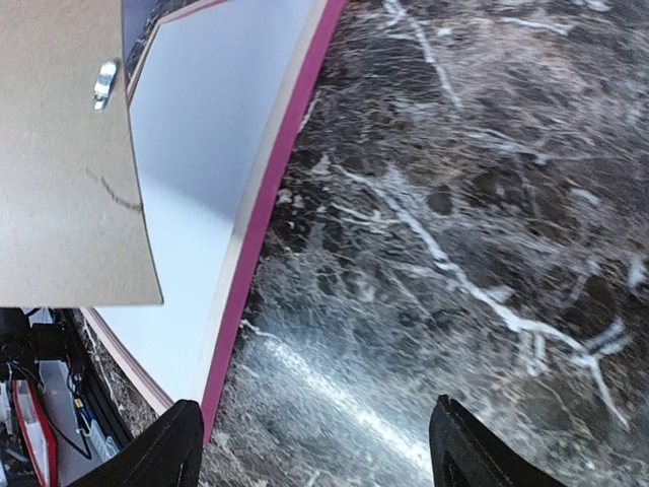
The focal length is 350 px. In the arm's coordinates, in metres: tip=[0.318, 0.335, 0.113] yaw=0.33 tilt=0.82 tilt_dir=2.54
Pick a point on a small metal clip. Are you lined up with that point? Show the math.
Small metal clip: at (106, 76)
Where the gripper would land, going straight down: (416, 366)
Error right in the image: about -0.093 m
Error up in the image: about 0.139 m
Image right, in the arm's axes = (cos(yaw), sin(yaw)) = (cos(0.33), sin(0.33)) = (0.946, 0.324)
Image up, in the arm's axes = (-sin(yaw), cos(yaw)) = (-0.324, 0.946)
Move = error right * image right + error up * image up = -0.093 * (0.946, 0.324) + 0.139 * (-0.324, 0.946) = (-0.133, 0.101) m
Goal = tip + move = (0.318, 0.335) + (-0.133, 0.101) = (0.185, 0.436) m
Length of the move = sqrt((-0.133)^2 + 0.101^2) = 0.167 m
Lined up (within 0.02 m)? 0.167 >= 0.02, so no
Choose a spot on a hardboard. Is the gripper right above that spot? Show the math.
Hardboard: at (75, 249)
Where the gripper would land, going straight down: (416, 366)
Error right in the image: about -0.149 m
Error up in the image: about 0.063 m
Image right, in the arm's axes = (cos(yaw), sin(yaw)) = (cos(0.33), sin(0.33)) = (0.946, 0.324)
Image up, in the arm's axes = (-sin(yaw), cos(yaw)) = (-0.324, 0.946)
Move = error right * image right + error up * image up = -0.149 * (0.946, 0.324) + 0.063 * (-0.324, 0.946) = (-0.161, 0.011) m
Goal = tip + move = (0.318, 0.335) + (-0.161, 0.011) = (0.157, 0.346) m
Length of the move = sqrt((-0.161)^2 + 0.011^2) = 0.161 m
Lined up (within 0.02 m)? 0.161 >= 0.02, so no
